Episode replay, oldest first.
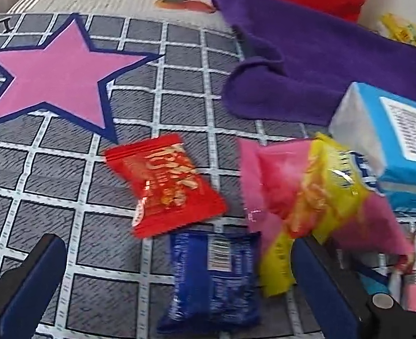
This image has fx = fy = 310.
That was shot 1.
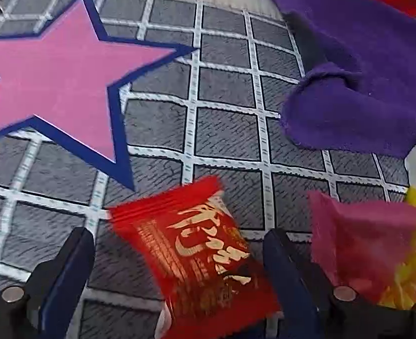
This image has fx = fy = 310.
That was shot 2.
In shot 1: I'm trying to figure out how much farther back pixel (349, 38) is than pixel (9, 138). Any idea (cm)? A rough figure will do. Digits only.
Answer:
20
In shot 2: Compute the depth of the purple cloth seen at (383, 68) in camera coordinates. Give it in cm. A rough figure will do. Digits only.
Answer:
25
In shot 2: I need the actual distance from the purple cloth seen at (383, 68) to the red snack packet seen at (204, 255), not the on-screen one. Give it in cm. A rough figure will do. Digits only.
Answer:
26
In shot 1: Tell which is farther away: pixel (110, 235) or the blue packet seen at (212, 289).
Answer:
pixel (110, 235)
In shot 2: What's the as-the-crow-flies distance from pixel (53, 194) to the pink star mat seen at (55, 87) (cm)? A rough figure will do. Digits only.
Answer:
8
